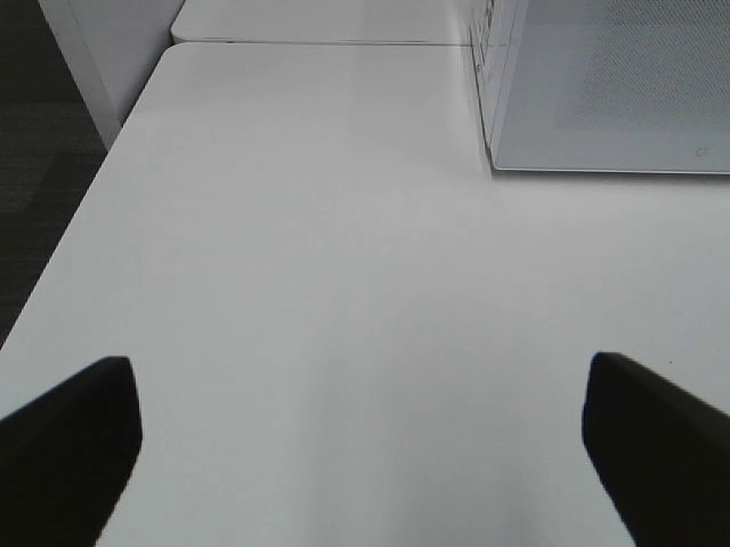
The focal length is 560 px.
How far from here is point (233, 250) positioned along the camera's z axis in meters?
0.46

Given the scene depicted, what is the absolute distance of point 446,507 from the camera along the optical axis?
0.32 metres

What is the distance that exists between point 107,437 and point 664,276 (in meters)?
0.42

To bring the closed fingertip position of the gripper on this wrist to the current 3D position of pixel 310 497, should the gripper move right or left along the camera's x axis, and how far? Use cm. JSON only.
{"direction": "left", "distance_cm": 3.0}

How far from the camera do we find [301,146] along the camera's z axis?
1.798ft

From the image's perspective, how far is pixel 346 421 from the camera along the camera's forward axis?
35.4 cm

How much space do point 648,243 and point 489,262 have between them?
128 mm

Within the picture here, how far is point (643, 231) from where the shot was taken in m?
0.46

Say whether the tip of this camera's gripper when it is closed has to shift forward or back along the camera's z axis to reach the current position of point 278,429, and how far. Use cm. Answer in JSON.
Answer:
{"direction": "forward", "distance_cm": 23.1}

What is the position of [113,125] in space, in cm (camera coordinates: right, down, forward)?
(-26.3, -13.0, 59.9)

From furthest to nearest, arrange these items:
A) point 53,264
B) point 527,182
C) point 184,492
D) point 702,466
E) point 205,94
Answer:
point 205,94
point 527,182
point 53,264
point 184,492
point 702,466

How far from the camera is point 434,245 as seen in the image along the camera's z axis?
456 millimetres

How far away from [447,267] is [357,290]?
7.4 cm

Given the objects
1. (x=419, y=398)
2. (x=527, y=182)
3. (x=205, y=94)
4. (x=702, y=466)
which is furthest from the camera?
(x=205, y=94)

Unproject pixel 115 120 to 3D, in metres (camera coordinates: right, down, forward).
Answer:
(-0.259, -0.135, 0.594)

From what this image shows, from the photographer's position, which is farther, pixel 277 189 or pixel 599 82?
pixel 277 189

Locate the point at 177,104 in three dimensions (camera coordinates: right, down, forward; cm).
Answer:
(-19.7, -15.3, 60.0)

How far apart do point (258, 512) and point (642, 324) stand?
0.936 ft

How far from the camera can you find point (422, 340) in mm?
394

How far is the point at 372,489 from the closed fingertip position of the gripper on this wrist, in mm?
231

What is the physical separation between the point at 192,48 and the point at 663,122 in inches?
20.30

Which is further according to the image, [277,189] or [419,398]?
[277,189]

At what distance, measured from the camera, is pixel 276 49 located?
2.204 feet

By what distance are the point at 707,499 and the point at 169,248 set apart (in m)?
0.43

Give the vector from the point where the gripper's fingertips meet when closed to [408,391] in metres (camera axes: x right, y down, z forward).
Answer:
(0.030, 0.061, 0.246)

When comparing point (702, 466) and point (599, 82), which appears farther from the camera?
point (599, 82)

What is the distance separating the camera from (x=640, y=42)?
405 millimetres
